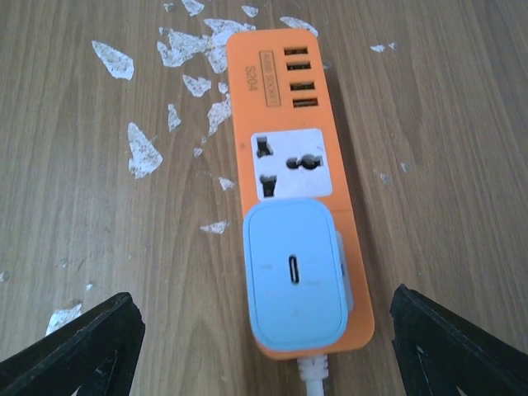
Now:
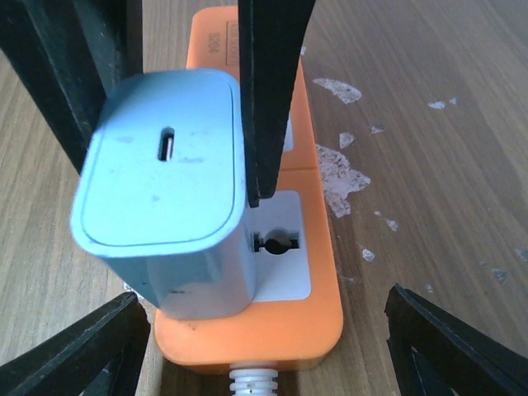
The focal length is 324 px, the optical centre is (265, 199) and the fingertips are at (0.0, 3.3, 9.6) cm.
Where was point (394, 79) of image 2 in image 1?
[348, 22]
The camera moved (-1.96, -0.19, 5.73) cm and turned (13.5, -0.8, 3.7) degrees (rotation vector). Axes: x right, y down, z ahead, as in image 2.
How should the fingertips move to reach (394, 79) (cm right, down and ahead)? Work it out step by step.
Same point in image 1: (348, 22)
Lens distortion: small
With the camera's turn undone = (348, 22) rotated by (-13.5, 0.8, -3.7) degrees = (337, 106)
Disparity in x = 337 - 394 = -57 px
Pixels from centre = 337 - 265 = 72 px
Depth = (focal length * move right - pixels from centre * move ahead) / disparity = (324 * (-1.96) - 72 * 5.73) / (-57) = (-635.04 - 412.56) / (-57) = -1047.6 / (-57) = 18.4 cm
Right of the camera = (x - centre x) * depth / focal length = (394 - 265) * 18.4 / 324 = 7.3 cm
Down from the camera = (y - centre y) * depth / focal length = (79 - 199) * 18.4 / 324 = -6.8 cm
From the fingertips = (right, down, depth) - fingertips = (7.3, -6.8, 18.4) - (0.0, 3.3, 9.6) = (7.3, -10.1, 8.8) cm
Between the fingers? no
